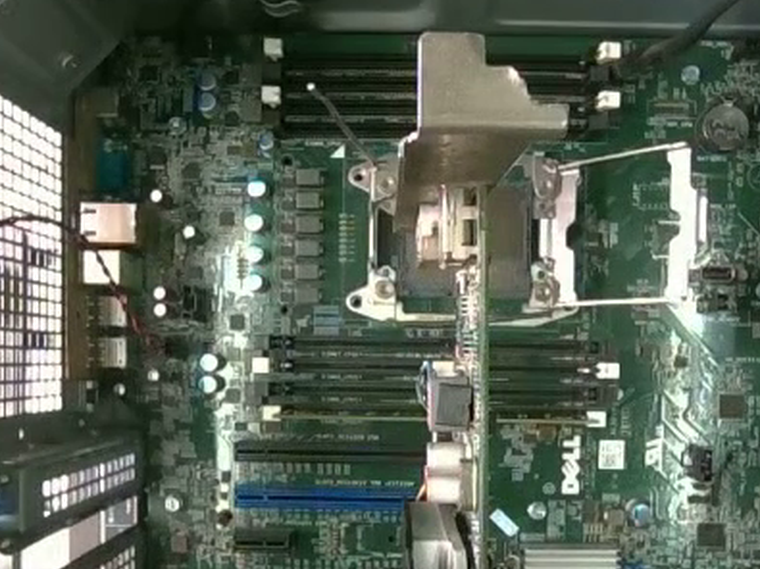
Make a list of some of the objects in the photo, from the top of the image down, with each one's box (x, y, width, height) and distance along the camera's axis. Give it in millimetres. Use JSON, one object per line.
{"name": "black RAM module slot", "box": [283, 52, 304, 29], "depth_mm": 328}
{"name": "black RAM module slot", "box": [279, 111, 308, 29], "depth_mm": 333}
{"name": "black RAM module slot", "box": [267, 394, 152, 17], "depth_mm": 337}
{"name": "black RAM module slot", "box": [235, 440, 190, 25], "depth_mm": 340}
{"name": "blue PCIe slot", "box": [235, 484, 181, 29], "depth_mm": 339}
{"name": "black RAM module slot", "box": [233, 527, 65, 27], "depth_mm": 340}

